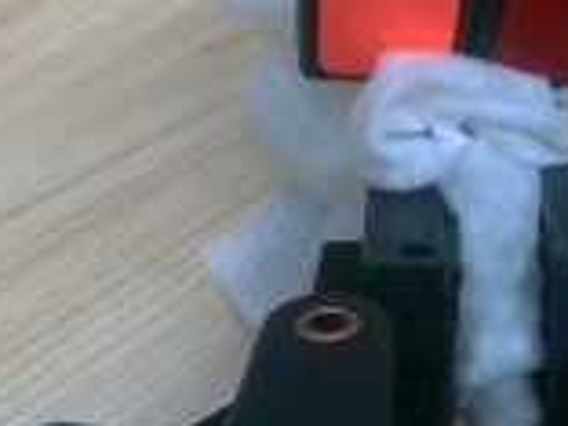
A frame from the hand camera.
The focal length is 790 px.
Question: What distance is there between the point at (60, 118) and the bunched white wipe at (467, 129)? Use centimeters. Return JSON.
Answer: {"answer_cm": 10.3}

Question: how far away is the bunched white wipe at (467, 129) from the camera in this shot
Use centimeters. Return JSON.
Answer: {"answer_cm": 8.8}

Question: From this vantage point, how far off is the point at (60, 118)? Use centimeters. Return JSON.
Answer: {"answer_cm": 16.7}

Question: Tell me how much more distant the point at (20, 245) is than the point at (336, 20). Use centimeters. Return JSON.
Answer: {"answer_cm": 5.9}

